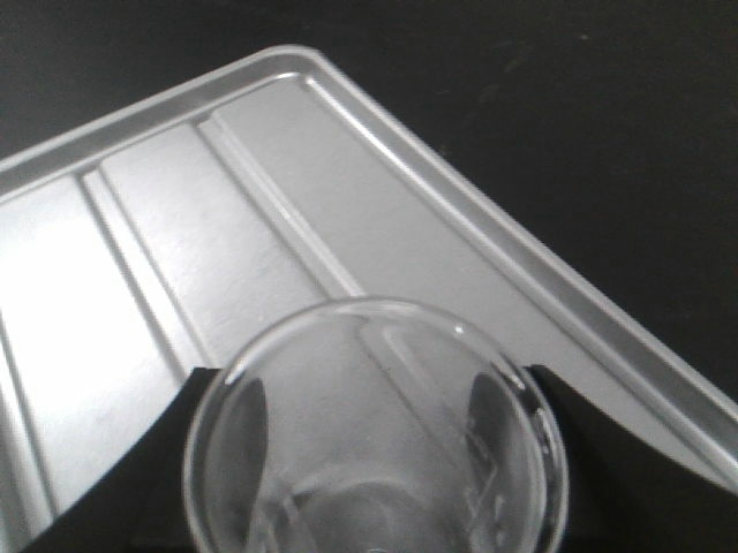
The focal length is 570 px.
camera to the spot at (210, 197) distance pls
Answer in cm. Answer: 21.7 cm
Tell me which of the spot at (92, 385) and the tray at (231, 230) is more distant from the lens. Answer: the tray at (231, 230)
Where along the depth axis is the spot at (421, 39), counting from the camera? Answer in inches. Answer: 10.6 in
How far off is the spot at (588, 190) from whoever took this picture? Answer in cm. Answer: 20.7 cm
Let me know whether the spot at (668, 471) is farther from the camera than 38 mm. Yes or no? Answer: yes
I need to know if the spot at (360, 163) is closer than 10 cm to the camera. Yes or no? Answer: no
